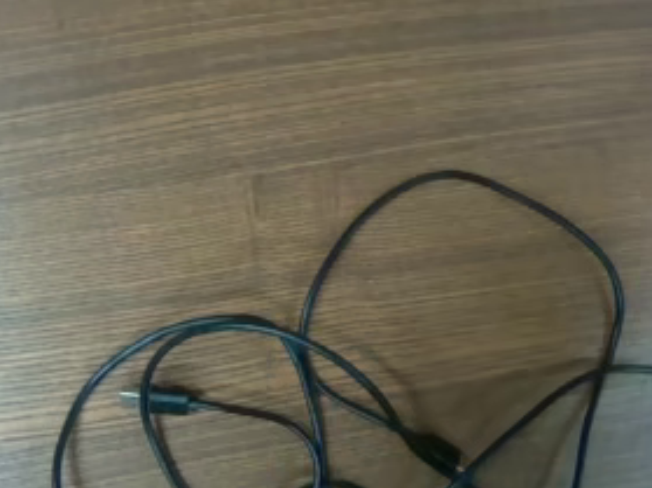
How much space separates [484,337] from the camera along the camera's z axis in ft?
1.14

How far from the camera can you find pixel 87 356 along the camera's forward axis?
1.016 feet

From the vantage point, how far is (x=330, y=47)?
0.35 m

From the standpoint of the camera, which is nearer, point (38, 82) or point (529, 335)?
point (38, 82)

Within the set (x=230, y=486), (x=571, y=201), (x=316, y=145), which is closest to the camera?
(x=230, y=486)

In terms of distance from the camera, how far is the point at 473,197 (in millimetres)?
353

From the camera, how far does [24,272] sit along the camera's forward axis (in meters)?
0.31

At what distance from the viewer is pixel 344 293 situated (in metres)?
0.34

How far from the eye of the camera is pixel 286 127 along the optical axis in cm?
33.8

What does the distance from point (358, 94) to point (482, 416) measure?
0.15 m

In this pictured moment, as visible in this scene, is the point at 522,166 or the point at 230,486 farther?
the point at 522,166

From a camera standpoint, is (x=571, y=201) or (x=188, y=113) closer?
(x=188, y=113)

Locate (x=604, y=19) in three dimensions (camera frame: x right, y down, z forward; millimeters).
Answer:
(132, -106, 376)

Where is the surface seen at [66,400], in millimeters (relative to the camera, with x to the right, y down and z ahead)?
(-108, 65, 306)

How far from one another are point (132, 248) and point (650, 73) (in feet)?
0.85

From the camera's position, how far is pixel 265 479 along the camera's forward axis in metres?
0.32

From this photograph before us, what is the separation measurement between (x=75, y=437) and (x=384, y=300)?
145mm

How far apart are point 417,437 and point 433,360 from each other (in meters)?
0.04

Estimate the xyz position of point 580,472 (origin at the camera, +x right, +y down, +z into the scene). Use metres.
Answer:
(0.115, 0.104, 0.347)

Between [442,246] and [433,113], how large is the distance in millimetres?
61

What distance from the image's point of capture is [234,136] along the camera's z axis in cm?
33.3

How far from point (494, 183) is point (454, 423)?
0.11m

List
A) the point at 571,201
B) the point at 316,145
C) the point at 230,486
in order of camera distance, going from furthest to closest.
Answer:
the point at 571,201 > the point at 316,145 > the point at 230,486
